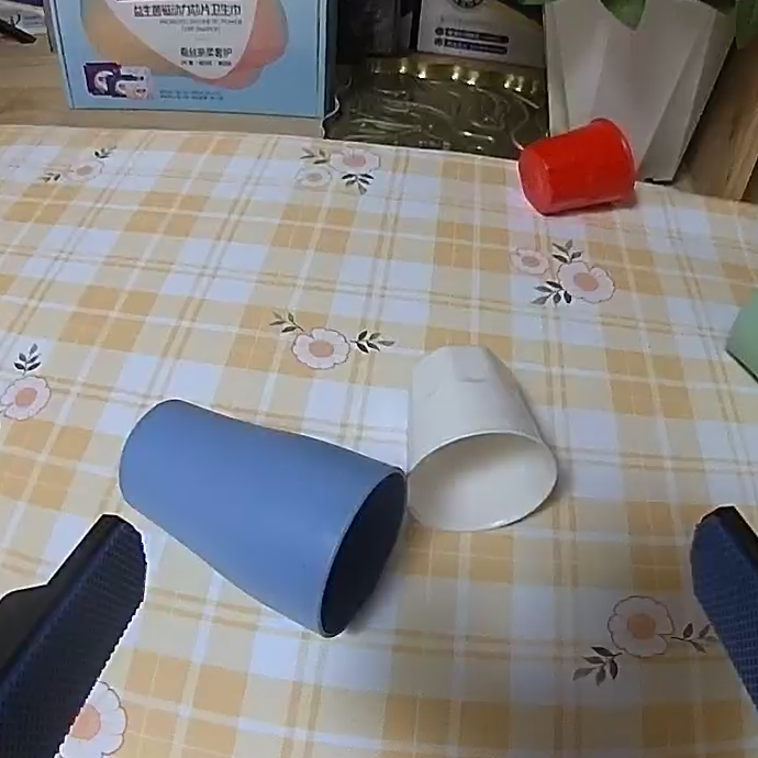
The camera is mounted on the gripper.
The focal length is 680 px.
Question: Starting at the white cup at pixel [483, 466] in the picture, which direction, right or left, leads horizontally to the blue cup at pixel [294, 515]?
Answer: left

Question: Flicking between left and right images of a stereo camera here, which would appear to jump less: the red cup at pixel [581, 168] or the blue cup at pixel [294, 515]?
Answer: the red cup

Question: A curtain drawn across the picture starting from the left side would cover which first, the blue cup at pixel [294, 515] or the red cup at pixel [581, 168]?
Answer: the blue cup

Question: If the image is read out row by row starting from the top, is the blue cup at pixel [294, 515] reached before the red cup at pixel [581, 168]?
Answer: no

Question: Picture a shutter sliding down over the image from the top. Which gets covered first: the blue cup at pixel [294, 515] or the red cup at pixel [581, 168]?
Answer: the red cup

